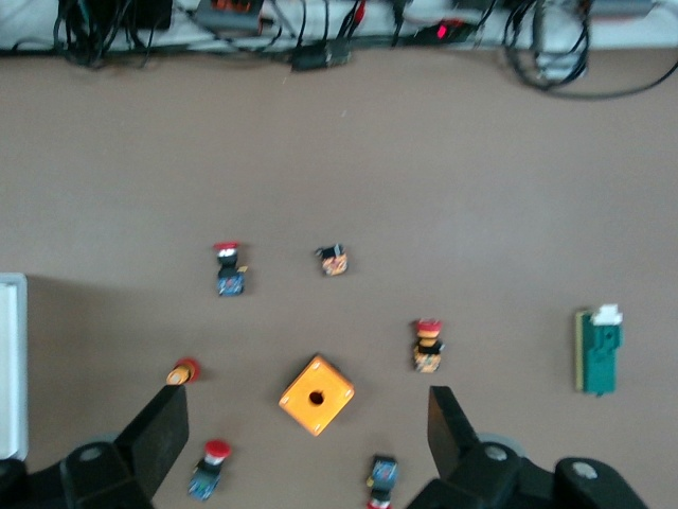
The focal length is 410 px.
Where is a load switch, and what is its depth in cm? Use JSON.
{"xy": [601, 350], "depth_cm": 59.9}
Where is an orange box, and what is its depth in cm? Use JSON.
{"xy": [316, 396], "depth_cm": 57.6}
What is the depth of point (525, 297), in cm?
63.8
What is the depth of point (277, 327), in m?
0.632
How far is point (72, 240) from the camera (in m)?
0.628
